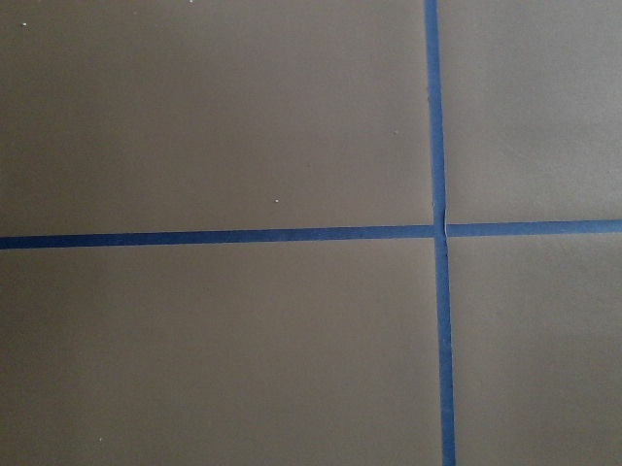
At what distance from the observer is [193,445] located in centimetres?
37.0

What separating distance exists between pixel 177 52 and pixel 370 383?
12.37 inches

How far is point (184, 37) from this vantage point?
1.246 feet

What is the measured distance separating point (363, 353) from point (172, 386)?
158 millimetres

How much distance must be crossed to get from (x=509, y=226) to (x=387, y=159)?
0.11 m

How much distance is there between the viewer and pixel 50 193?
0.38m

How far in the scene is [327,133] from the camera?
0.37 metres

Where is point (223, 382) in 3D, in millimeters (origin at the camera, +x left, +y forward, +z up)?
(71, 371, -115)

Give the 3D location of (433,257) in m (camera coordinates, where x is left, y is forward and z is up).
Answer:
(-0.099, 0.366, -0.013)

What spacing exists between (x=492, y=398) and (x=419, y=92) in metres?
0.25

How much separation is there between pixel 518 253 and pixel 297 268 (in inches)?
6.93

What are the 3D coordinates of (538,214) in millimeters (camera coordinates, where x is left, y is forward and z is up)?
(-182, 364, 22)

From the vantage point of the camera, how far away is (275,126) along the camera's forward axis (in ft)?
1.23

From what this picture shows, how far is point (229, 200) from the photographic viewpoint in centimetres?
37.5

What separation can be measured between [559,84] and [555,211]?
102 millimetres

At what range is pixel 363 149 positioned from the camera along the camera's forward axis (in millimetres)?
371

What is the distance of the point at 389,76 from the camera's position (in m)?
0.37

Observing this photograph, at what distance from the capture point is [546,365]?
1.182 feet
